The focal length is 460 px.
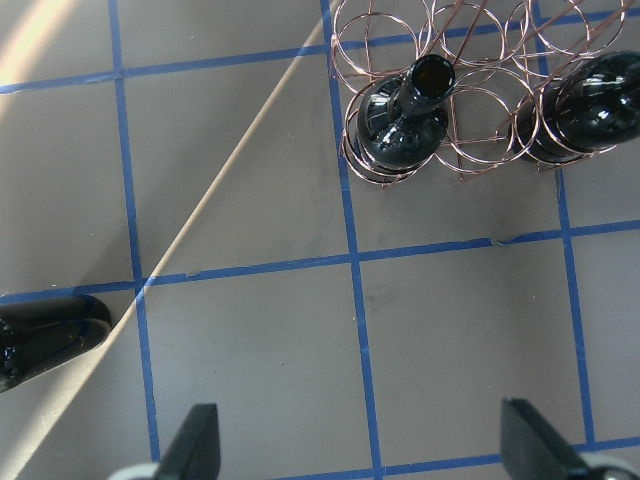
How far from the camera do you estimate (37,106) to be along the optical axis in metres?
0.527

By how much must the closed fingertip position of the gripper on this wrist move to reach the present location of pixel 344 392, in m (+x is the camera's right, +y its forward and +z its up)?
(0.010, 0.356, -0.114)

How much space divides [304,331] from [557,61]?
0.417 meters

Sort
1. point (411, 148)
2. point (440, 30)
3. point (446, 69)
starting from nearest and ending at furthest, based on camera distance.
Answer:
point (446, 69) < point (411, 148) < point (440, 30)

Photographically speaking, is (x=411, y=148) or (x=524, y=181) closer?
(x=411, y=148)

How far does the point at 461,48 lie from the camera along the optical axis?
0.514 metres

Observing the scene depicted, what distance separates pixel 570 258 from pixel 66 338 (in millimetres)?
529

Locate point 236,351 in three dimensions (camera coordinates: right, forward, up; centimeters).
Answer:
(-10.0, 51.9, -12.8)

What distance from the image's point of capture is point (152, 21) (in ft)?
1.729

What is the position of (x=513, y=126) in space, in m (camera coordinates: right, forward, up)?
(0.190, 0.467, 0.112)

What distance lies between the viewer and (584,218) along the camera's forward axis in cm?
51.5

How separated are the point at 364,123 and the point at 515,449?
0.276 m

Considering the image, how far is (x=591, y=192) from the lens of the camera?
0.516 meters

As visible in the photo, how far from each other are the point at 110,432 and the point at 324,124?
42.3 cm

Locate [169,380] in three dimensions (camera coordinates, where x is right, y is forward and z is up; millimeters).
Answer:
(-176, 519, -161)

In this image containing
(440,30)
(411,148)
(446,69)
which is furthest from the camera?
(440,30)

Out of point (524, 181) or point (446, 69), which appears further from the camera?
point (524, 181)

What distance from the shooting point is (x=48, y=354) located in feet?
1.334

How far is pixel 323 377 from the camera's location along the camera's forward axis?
51.7 cm

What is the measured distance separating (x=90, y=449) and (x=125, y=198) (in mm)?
286

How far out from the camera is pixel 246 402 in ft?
1.698

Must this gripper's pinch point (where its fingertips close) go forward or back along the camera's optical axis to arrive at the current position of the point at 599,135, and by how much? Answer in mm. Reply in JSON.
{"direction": "forward", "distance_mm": 206}

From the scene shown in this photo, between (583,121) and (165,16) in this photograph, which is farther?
(165,16)

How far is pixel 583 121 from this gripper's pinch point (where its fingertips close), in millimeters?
324

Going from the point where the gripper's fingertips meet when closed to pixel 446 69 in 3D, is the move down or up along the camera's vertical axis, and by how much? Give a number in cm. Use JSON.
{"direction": "up", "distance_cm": 15.6}

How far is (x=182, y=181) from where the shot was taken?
0.523 m

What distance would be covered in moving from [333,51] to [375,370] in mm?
358
